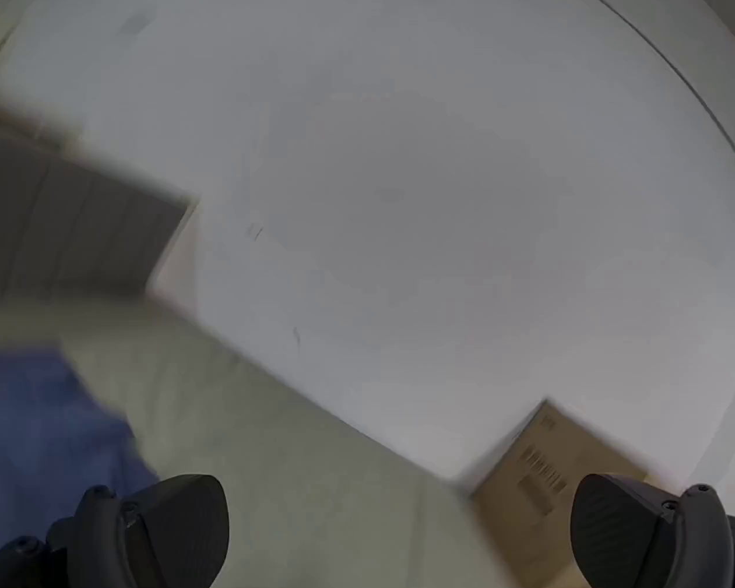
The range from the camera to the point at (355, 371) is 114 centimetres.
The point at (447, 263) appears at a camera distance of 114 centimetres.
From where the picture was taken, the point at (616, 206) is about 114 centimetres away.
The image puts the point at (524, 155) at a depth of 114 centimetres.
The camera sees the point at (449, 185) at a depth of 114 centimetres.
